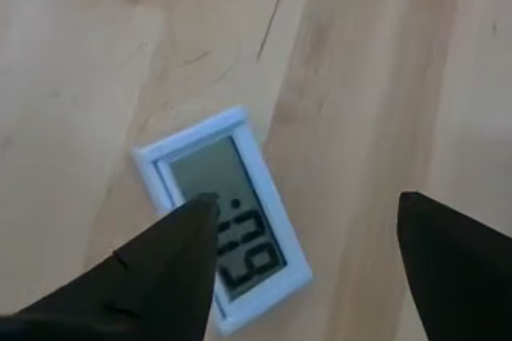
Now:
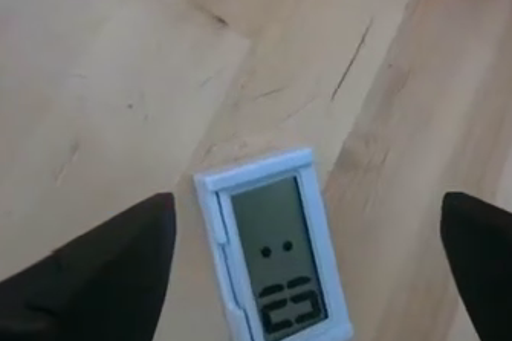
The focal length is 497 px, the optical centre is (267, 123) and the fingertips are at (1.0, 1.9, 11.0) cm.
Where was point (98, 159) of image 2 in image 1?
[32, 151]
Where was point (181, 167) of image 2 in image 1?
[117, 143]
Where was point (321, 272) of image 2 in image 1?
[273, 224]
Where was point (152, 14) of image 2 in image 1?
out of view
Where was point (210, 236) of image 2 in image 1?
[155, 203]
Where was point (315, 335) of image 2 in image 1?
[276, 283]
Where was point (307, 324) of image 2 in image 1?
[268, 274]
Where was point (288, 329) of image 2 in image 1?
[250, 281]
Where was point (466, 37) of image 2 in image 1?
out of view
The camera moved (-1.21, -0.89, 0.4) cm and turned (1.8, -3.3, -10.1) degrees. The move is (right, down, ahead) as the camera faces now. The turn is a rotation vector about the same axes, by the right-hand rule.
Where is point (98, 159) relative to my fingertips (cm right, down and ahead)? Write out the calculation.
Same point in image 1: (32, 151)
Lens distortion: small
Corrected for the turn = (32, 151) rotated by (-1.8, 3.3, 10.1) degrees = (63, 128)
Parallax in x = 63 − 98 = -35 px
Pixels from centre = 63 − 267 = -204 px
Depth = (focal length × move right − pixels from centre × move ahead) ÷ parallax = (497 × (-1.21) − (-204) × 0.4) ÷ (-35) = (-601.37 − (-81.6)) ÷ (-35) = -519.77 ÷ (-35) = 14.9 cm
Right of the camera = (x − centre x) × depth ÷ focal length = (98 − 267) × 14.9 ÷ 497 = -5.1 cm
Down from the camera = (y − centre y) × depth ÷ focal length = (159 − 123) × 14.9 ÷ 497 = 1.1 cm
From the fingertips = (right, down, depth) − fingertips = (-5.1, 1.1, 14.9) − (1.0, 1.9, 11.0) = (-6.1, -0.8, 3.9) cm
Between the fingers? no
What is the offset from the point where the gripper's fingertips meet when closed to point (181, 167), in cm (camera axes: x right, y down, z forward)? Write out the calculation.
Same point in image 1: (117, 143)
Lens distortion: small
Corrected for the turn = (117, 143) rotated by (-1.8, 3.3, 10.1) degrees = (145, 134)
Parallax in x = 145 − 181 = -36 px
Pixels from centre = 145 − 267 = -122 px
Depth = (focal length × move right − pixels from centre × move ahead) ÷ parallax = (497 × (-1.21) − (-122) × 0.4) ÷ (-36) = (-601.37 − (-48.8)) ÷ (-36) = -552.57 ÷ (-36) = 15.3 cm
Right of the camera = (x − centre x) × depth ÷ focal length = (181 − 267) × 15.3 ÷ 497 = -2.6 cm
Down from the camera = (y − centre y) × depth ÷ focal length = (167 − 123) × 15.3 ÷ 497 = 1.4 cm
From the fingertips = (right, down, depth) − fingertips = (-2.6, 1.4, 15.3) − (1.0, 1.9, 11.0) = (-3.6, -0.5, 4.3) cm
Between the fingers? no
